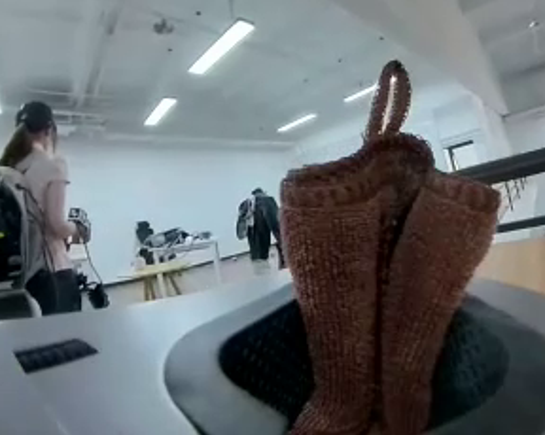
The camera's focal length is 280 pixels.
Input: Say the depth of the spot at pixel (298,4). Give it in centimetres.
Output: 334.9
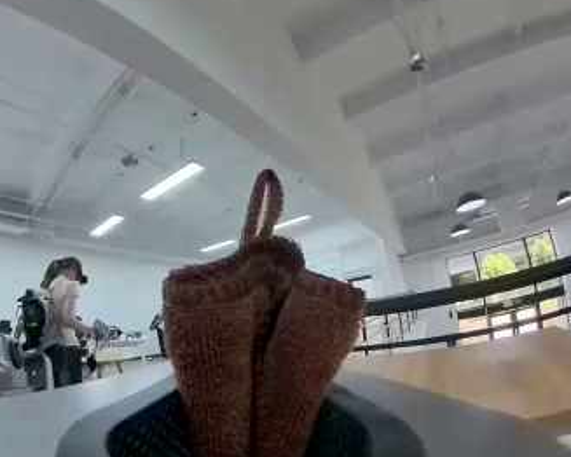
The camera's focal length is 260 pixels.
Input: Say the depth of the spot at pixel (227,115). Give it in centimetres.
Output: 155.1
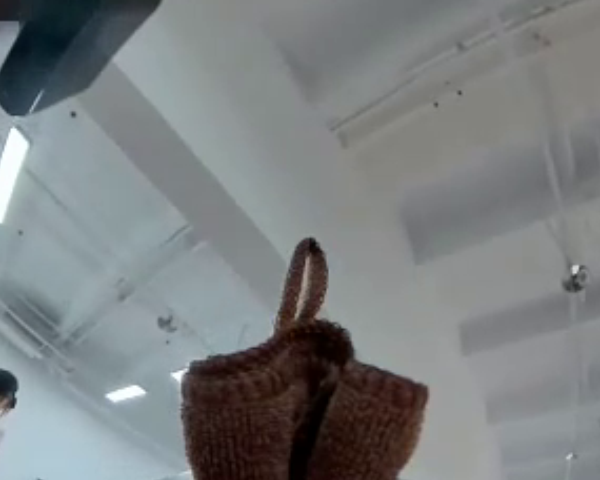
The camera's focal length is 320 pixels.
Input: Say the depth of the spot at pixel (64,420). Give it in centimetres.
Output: 456.1
